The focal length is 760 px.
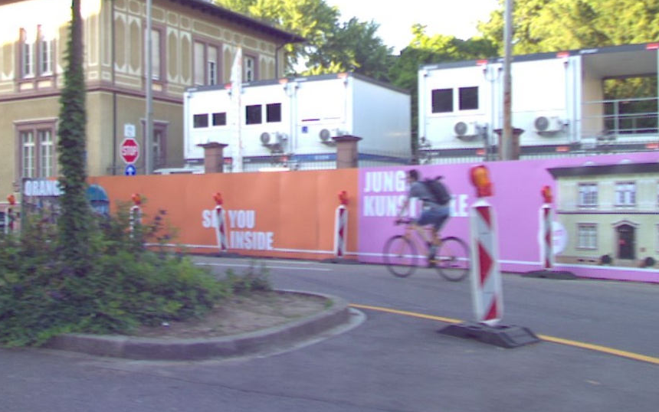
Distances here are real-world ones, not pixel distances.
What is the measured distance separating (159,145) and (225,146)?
559cm

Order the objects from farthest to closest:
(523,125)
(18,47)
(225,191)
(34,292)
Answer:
(18,47) > (523,125) > (225,191) > (34,292)

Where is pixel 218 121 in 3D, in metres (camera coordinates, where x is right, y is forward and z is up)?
(-4.75, 32.16, 3.50)

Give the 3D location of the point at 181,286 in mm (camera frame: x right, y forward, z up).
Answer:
(-1429, 7265, -752)

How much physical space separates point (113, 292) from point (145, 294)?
0.31 meters

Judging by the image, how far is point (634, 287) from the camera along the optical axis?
1162 centimetres

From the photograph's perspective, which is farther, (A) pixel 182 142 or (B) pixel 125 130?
(A) pixel 182 142

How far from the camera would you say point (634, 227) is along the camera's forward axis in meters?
12.5

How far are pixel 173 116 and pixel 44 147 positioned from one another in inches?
232

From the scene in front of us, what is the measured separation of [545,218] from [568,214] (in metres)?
0.40

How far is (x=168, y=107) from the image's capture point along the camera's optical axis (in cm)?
3397

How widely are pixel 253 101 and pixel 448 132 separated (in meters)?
7.68

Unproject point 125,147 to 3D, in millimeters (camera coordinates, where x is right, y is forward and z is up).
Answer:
(-8597, 31335, 2393)

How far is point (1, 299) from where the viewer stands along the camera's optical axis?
7256 millimetres

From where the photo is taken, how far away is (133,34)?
105 feet

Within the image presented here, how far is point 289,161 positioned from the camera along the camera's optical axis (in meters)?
28.0

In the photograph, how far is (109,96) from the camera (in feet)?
99.8

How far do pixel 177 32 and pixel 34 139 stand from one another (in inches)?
320

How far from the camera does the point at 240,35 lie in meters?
39.4

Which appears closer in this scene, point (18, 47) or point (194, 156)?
point (194, 156)

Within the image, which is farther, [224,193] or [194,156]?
[194,156]

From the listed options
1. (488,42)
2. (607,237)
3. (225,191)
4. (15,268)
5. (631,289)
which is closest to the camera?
(15,268)

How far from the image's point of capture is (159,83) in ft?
109
